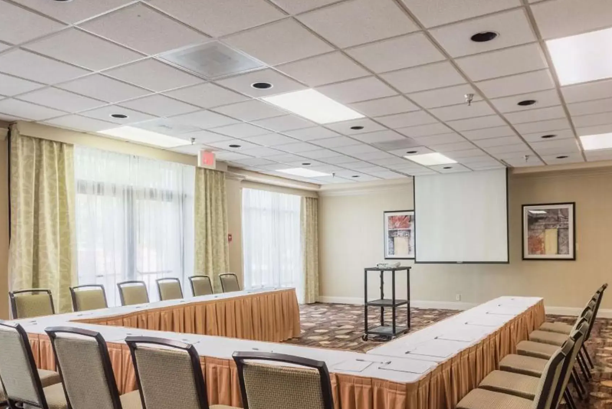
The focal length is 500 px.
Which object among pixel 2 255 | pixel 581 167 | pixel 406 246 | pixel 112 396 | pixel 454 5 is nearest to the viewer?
pixel 112 396

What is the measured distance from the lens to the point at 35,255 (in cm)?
580

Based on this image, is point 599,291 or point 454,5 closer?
point 454,5

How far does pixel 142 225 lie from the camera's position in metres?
7.29

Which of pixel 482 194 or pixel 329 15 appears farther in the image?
pixel 482 194

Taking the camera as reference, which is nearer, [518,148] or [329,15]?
[329,15]

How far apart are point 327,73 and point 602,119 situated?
11.7ft

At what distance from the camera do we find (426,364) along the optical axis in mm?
2489

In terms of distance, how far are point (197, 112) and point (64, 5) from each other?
2399 millimetres

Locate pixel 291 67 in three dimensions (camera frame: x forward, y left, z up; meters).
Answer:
(3.96, 0.12, 1.04)

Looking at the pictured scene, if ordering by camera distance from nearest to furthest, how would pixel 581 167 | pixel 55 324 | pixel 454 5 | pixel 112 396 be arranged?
1. pixel 112 396
2. pixel 454 5
3. pixel 55 324
4. pixel 581 167

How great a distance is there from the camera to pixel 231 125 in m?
5.83

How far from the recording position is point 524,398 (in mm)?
2737

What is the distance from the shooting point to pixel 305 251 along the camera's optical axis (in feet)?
37.9

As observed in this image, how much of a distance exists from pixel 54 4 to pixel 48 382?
230 cm

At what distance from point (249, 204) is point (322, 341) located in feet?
13.2

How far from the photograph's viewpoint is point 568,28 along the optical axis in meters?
3.29

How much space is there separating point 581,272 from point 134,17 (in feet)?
29.5

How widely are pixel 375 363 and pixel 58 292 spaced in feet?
15.7

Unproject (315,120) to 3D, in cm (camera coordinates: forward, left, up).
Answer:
(564, -10, 91)

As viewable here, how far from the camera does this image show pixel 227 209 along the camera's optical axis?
348 inches

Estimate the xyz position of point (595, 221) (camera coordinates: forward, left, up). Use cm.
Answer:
(914, -533, -34)

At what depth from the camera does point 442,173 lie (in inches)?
387
